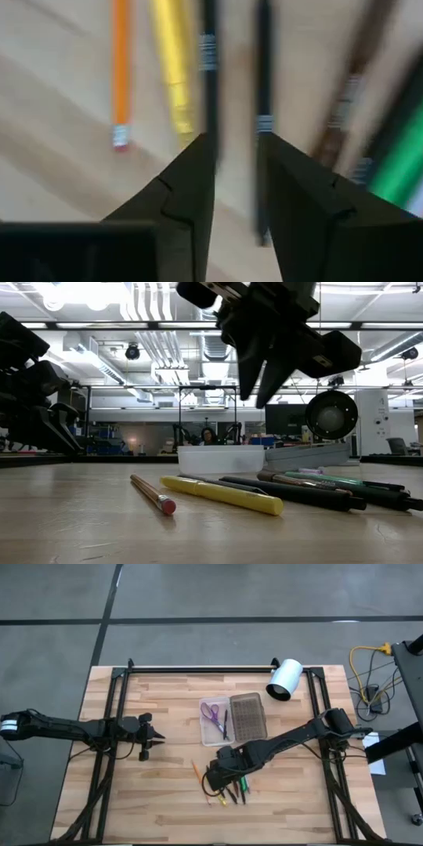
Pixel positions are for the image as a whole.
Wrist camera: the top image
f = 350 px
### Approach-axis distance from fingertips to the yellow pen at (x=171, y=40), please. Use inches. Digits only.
3.2

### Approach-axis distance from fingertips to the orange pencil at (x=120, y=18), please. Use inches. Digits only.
3.8

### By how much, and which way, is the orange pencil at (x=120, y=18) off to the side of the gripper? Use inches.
left: 2.3

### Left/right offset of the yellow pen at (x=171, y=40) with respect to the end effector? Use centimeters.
left: 2.9

